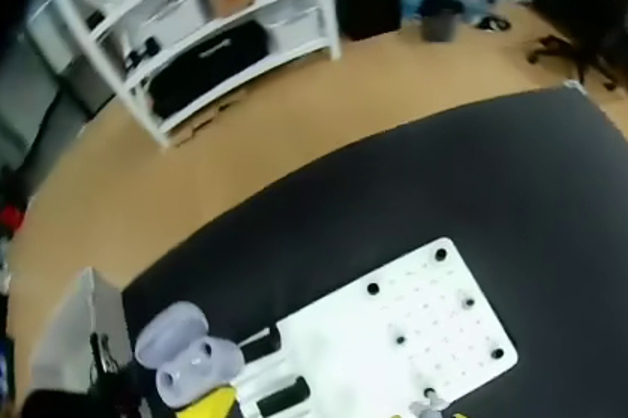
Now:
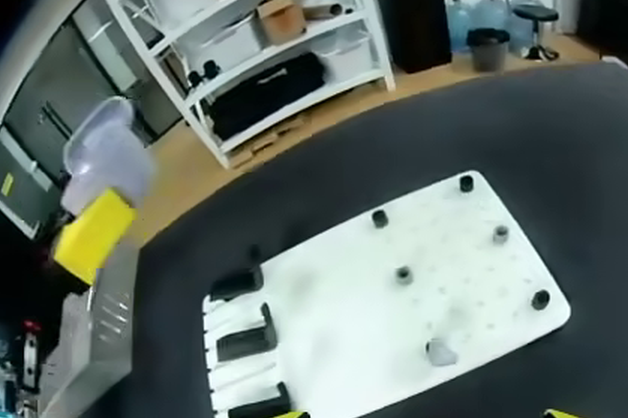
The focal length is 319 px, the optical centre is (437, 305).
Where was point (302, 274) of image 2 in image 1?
[316, 339]
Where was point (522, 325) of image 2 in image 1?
[484, 371]
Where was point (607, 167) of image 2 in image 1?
[555, 225]
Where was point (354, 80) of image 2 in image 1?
[299, 49]
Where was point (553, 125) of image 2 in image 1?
[513, 179]
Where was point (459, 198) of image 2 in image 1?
[435, 267]
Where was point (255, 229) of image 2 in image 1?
[254, 285]
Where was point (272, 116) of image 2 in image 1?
[212, 90]
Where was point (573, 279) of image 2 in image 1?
[522, 330]
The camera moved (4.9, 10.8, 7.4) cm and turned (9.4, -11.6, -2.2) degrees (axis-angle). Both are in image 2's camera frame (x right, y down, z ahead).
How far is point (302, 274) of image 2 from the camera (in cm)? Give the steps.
Same point in image 1: (316, 339)
Lens distortion: too large to triangulate
Depth by eye ≈ 25.2 cm
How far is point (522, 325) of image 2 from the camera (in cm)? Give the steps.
Same point in image 1: (484, 371)
Lens distortion: small
With the camera's turn undone = (484, 371) rotated by (-9.4, 11.6, 2.2) degrees = (553, 437)
Parallax in y = 437 − 325 = 112 px
Pixels from centre = 437 − 305 = 132 px
Depth = (focal length × move down − pixels from centre × move ahead) ÷ parallax = (319 × 10.8 − 132 × 7.4) ÷ 112 = (3445.2 − 976.8) ÷ 112 = 2468.4 ÷ 112 = 22.0 cm
